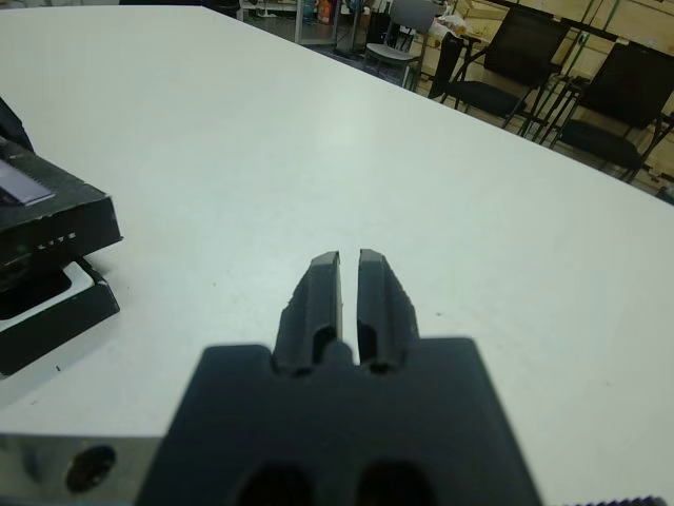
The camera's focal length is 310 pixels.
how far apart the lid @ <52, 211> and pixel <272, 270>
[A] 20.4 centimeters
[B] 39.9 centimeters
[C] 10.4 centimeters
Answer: [C] 10.4 centimeters
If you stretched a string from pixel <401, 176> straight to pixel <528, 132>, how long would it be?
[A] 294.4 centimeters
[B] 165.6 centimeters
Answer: [A] 294.4 centimeters
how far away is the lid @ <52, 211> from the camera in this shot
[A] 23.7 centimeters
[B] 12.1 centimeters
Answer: [B] 12.1 centimeters
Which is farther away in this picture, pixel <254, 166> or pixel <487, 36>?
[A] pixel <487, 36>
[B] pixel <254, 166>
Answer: [A] pixel <487, 36>
